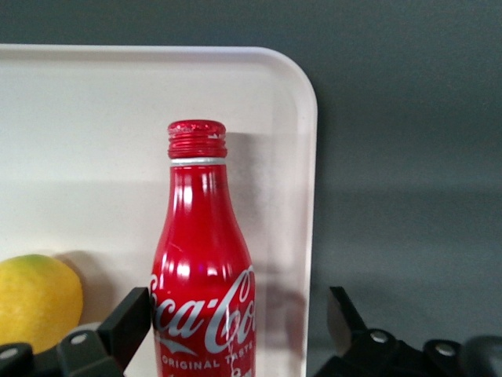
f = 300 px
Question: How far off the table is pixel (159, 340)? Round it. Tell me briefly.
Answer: Relative to the table, the height of pixel (159, 340) is 5 cm.

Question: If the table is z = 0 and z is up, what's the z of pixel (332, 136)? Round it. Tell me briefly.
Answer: Relative to the table, the height of pixel (332, 136) is 0 cm.

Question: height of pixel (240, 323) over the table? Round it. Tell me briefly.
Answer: Measured up from the table, pixel (240, 323) is at 5 cm.

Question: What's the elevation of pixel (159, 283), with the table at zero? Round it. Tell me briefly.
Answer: Relative to the table, the height of pixel (159, 283) is 5 cm.

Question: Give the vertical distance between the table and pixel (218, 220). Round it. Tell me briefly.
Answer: Relative to the table, the height of pixel (218, 220) is 5 cm.

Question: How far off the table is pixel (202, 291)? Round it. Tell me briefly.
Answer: Pixel (202, 291) is 6 cm above the table.

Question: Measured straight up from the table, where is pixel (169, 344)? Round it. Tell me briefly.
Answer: Relative to the table, the height of pixel (169, 344) is 6 cm.

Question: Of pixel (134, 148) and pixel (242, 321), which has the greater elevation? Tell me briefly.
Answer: The one that's higher is pixel (242, 321).

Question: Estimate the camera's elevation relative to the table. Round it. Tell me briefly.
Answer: The lens's height over the table is 18 cm.

